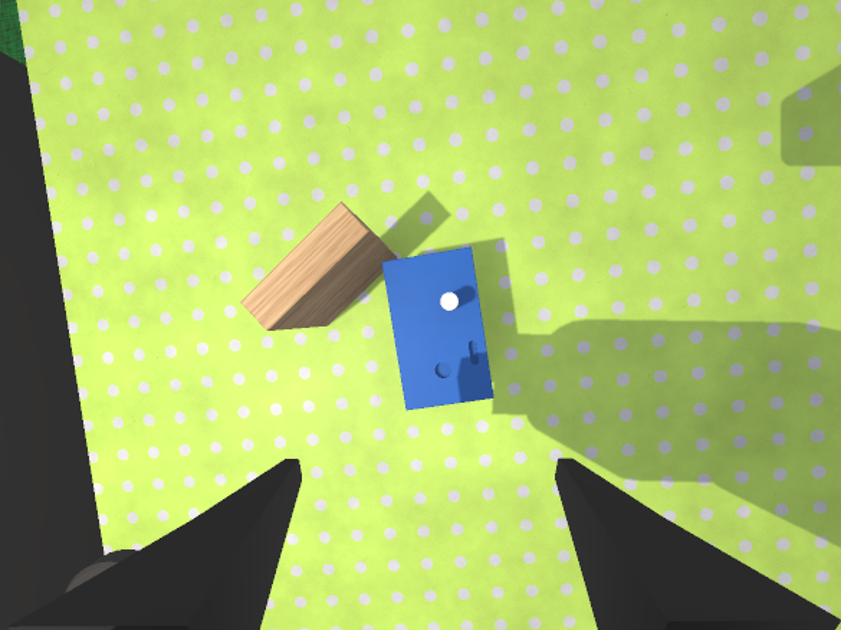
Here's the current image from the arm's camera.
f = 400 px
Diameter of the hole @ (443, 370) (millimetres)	10
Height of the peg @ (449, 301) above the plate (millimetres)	22
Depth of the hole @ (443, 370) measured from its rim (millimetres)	4
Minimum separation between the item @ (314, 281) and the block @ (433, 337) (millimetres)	6
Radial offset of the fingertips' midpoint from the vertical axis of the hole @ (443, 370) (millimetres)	17
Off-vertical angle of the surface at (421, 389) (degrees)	90
